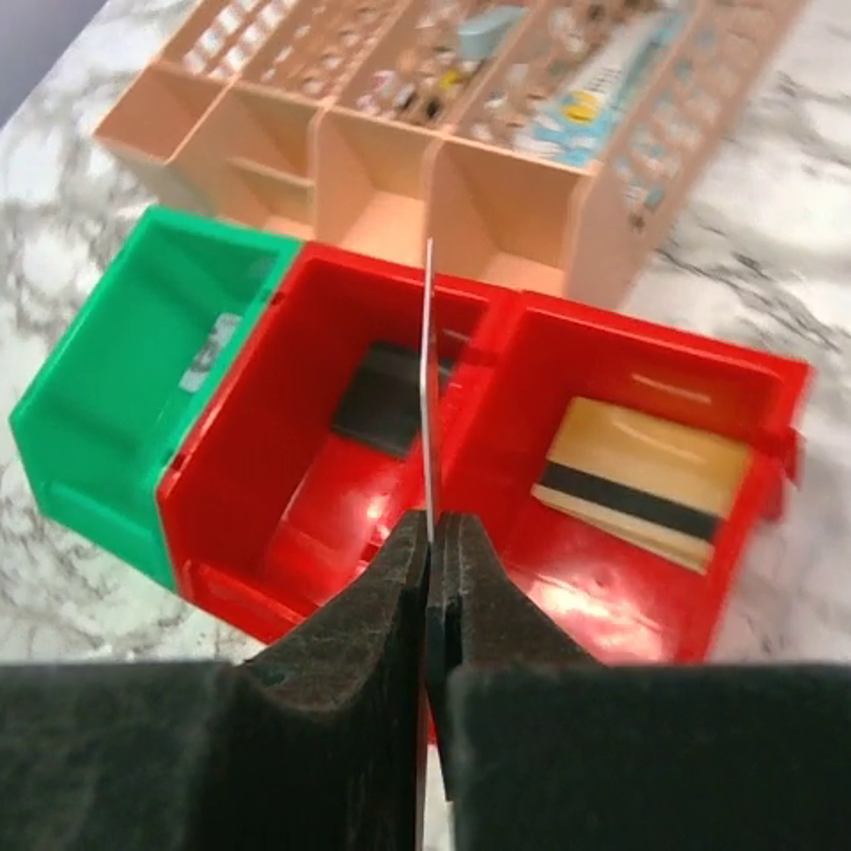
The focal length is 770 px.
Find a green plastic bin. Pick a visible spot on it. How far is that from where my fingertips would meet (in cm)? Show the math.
Where the fingertips would meet: pixel (440, 525), depth ≈ 14.9 cm
Green plastic bin: pixel (112, 403), depth ≈ 43.5 cm
Ahead = object depth − fingertip depth = 43.5 − 14.9 = 28.6 cm
Right of the fingertips ≈ -20.0 cm
Down from the fingertips ≈ -3.4 cm
Distance = √(ahead² + right² + down²) = √(28.6² + (-20.0)² + (-3.4)²) = 35.1 cm
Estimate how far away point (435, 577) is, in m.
0.11
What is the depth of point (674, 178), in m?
0.39
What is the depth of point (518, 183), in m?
0.36
